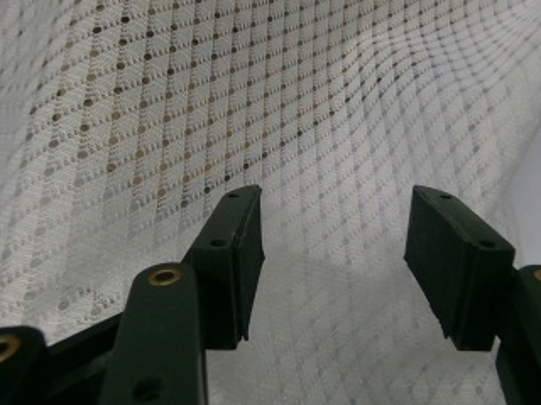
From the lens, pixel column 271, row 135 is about 173 millimetres away.
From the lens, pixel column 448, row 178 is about 145 millimetres away.
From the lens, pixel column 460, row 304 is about 73 millimetres away.
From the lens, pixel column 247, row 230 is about 87 millimetres away.
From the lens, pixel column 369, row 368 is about 116 millimetres away.
